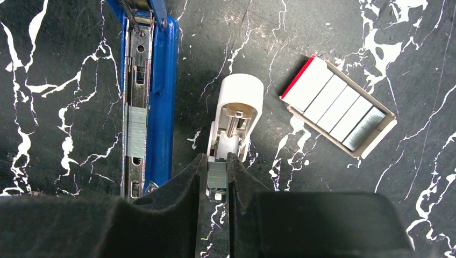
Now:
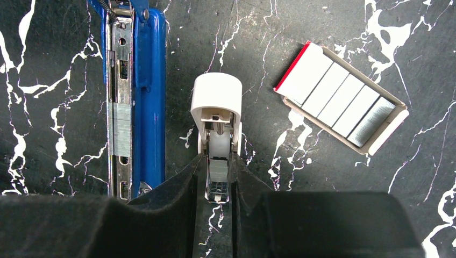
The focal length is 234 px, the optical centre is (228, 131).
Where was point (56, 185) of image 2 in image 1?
[61, 183]
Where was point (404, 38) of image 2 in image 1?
[395, 55]
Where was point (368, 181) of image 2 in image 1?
[358, 181]
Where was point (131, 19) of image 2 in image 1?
[150, 28]
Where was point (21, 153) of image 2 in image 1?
[25, 152]
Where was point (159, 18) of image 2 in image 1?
[173, 25]
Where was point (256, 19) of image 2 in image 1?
[265, 31]
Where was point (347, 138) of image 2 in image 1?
[342, 143]
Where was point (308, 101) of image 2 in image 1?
[309, 109]
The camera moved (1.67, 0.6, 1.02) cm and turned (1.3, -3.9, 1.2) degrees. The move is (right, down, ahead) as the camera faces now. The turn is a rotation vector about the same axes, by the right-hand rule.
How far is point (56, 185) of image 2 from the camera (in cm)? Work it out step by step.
Same point in image 1: (61, 183)
Lens distortion: small
Without the rotation = (61, 183) rotated by (-1.3, 3.9, -1.2) degrees = (84, 189)
Disparity in x = 84 - 56 = 28 px
Pixels from centre = 84 - 228 = -144 px
Depth = (focal length · move right - pixels from centre · move ahead) / disparity = (234 · 1.67 - (-144) · 1.02) / 28 = (390.78 - (-146.88)) / 28 = 537.66 / 28 = 19.2 cm
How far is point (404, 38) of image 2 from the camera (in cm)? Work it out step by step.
Same point in image 1: (395, 55)
Lens distortion: small
Without the rotation = (395, 55) rotated by (-1.3, 3.9, -1.2) degrees = (417, 53)
Disparity in y = 53 - 38 = 15 px
Pixels from centre = 53 - 131 = -78 px
Depth = (focal length · move down - pixels from centre · move ahead) / disparity = (234 · 0.6 - (-78) · 1.02) / 15 = (140.4 - (-79.56)) / 15 = 219.96 / 15 = 14.7 cm
